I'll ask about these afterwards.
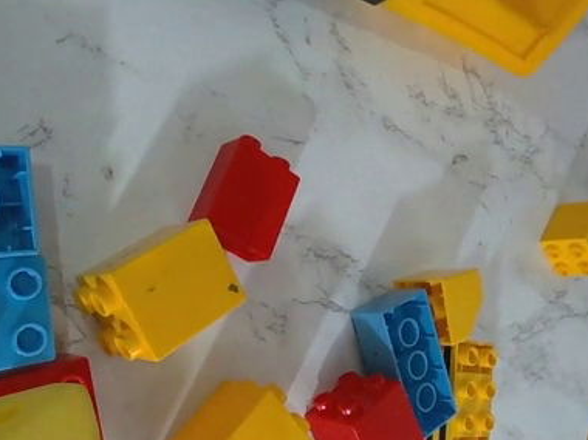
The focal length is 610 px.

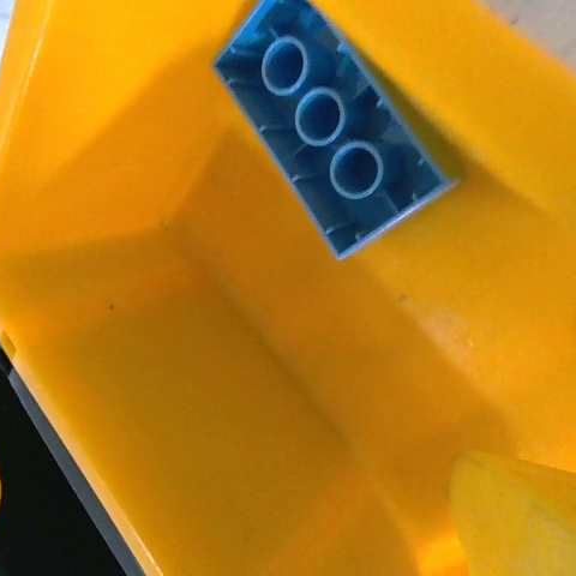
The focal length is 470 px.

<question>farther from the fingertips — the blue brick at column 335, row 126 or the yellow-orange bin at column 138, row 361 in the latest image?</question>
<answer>blue brick</answer>
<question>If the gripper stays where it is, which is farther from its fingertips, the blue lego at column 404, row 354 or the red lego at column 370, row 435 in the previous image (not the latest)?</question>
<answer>blue lego</answer>
